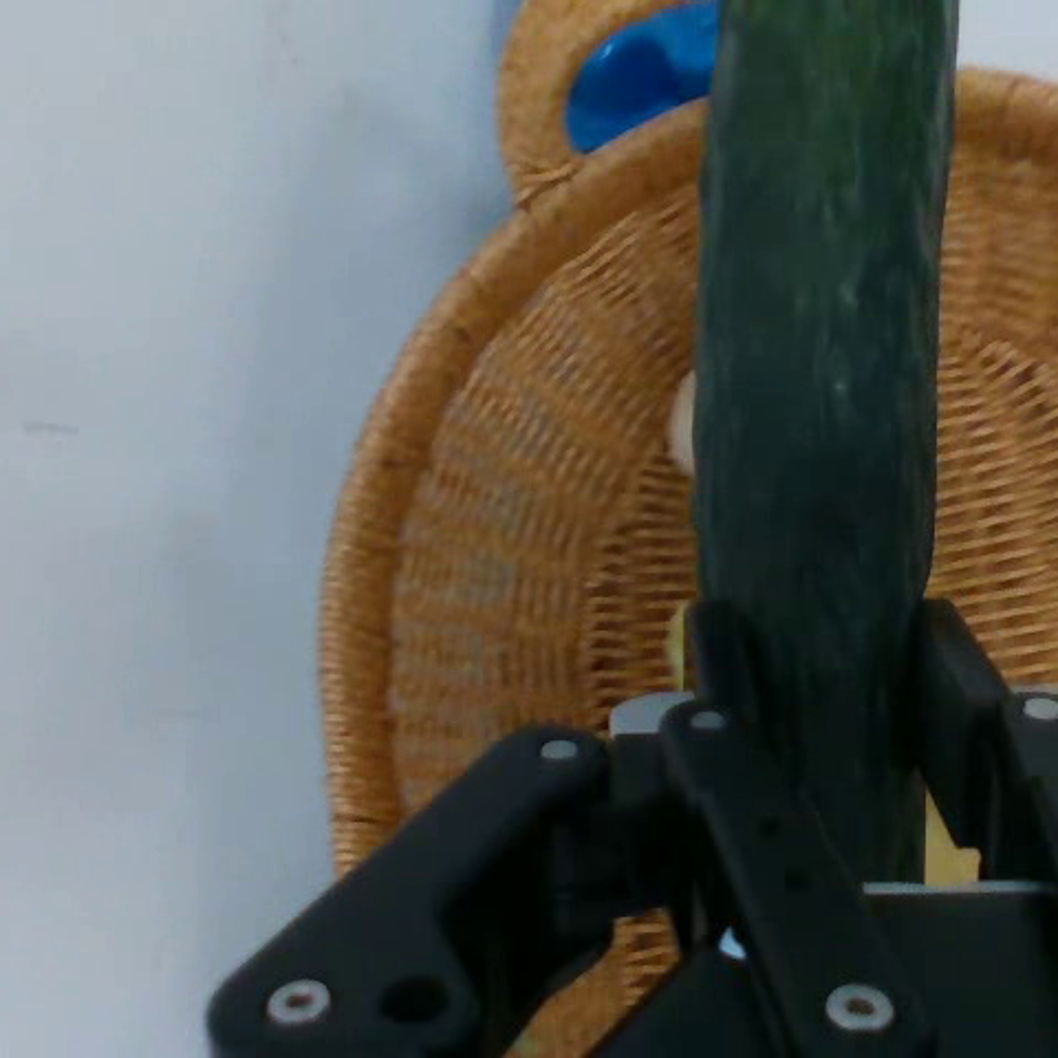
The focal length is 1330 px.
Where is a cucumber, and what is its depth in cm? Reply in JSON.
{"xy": [825, 166], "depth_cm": 17.8}
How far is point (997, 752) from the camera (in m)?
0.149
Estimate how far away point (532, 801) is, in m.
0.134
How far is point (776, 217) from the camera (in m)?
0.181
